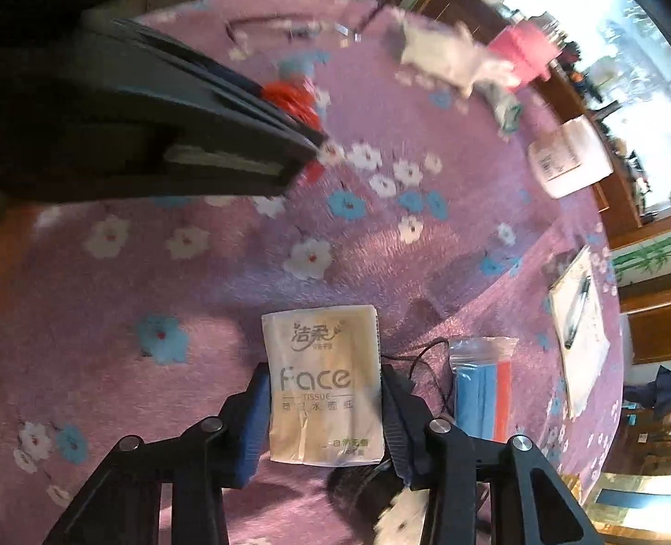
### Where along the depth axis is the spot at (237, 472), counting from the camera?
About 2.3 inches

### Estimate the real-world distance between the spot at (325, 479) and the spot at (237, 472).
About 3.4 inches

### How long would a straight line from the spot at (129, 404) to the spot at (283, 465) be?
About 3.3 inches

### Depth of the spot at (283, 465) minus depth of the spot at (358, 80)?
About -3.7 inches

